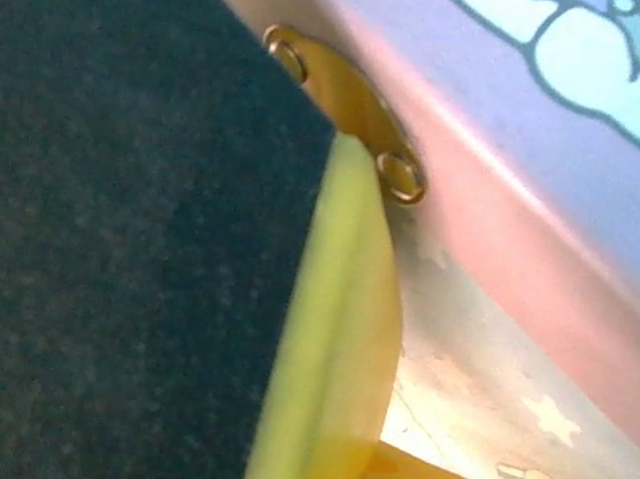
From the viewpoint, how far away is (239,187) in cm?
3.9

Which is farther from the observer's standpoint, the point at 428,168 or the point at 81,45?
the point at 428,168

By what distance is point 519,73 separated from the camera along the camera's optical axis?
0.047 meters

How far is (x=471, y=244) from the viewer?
6.1cm

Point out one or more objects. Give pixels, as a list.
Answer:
- small brass hasp (337, 104)

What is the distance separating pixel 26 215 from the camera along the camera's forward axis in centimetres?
3.2

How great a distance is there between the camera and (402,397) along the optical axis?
0.097 metres

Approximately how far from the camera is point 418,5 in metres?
0.048

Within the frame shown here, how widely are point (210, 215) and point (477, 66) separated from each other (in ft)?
0.076

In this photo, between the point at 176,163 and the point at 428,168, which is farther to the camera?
the point at 428,168

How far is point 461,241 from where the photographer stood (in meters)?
0.062

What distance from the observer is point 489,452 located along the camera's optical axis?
3.49 inches

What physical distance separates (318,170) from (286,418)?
0.017 metres

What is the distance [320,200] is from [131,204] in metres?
0.014

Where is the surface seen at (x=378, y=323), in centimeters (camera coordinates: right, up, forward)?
(0.5, -0.7, 5.6)

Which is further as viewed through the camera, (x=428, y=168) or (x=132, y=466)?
(x=428, y=168)

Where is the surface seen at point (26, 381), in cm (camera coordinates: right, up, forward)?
(-1.5, -0.7, 3.2)
